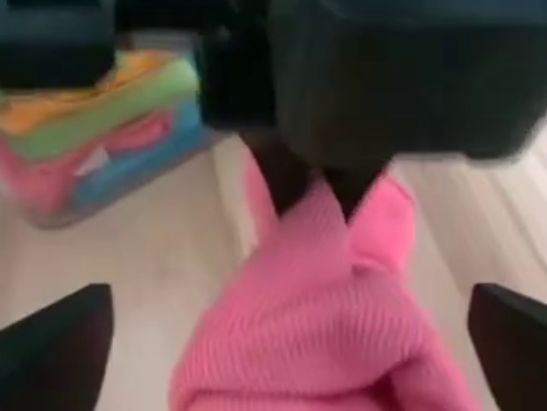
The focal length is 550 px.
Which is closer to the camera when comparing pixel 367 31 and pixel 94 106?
pixel 367 31

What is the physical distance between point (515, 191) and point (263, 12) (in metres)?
0.25

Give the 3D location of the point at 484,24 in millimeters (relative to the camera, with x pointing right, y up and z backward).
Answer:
(31, 26, -82)

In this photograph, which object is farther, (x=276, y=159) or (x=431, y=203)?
(x=431, y=203)

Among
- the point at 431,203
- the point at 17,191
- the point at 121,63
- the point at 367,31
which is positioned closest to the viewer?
the point at 367,31

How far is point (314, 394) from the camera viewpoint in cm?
14.9

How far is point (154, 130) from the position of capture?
1.028 ft

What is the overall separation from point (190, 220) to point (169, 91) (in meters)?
0.07

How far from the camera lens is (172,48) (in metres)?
0.15

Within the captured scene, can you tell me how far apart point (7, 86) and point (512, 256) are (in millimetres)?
266

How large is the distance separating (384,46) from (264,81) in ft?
0.21

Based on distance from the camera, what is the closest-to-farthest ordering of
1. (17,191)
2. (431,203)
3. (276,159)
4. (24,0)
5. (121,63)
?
(24,0) → (276,159) → (121,63) → (17,191) → (431,203)

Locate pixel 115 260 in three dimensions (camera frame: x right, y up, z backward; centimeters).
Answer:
(-8.9, -3.1, -30.8)

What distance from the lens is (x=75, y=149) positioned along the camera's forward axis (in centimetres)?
28.5

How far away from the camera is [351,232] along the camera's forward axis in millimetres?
217

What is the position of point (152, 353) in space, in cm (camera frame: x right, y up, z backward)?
(-6.1, -7.4, -27.4)

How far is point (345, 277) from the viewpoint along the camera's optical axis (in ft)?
0.56

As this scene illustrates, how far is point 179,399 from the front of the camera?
0.488ft

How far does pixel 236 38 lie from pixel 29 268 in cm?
22.1

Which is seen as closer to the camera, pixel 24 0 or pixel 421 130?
pixel 421 130

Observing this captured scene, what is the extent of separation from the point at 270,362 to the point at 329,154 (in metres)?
0.07

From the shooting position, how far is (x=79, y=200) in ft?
1.03

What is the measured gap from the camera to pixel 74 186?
0.996ft
